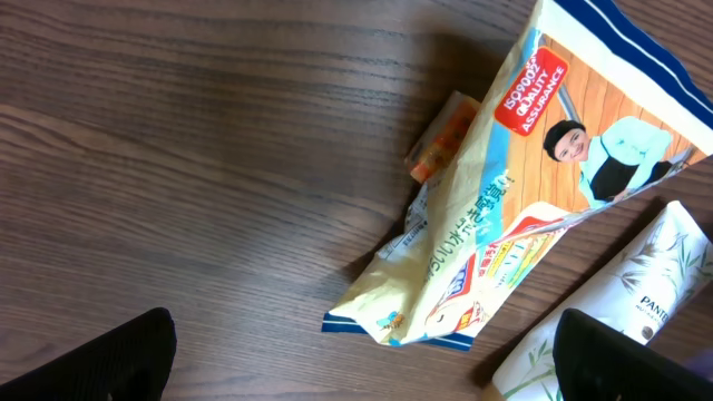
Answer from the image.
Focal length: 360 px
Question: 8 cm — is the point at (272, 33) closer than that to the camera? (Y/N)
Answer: N.

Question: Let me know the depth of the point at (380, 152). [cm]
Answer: Its depth is about 22.8 cm.

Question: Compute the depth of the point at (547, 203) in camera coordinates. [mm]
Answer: Depth: 154 mm.

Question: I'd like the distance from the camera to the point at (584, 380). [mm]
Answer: It's roughly 78 mm from the lens.

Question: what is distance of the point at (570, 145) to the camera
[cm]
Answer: I'd say 14.5 cm.

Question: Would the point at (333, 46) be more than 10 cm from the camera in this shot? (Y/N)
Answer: Y.

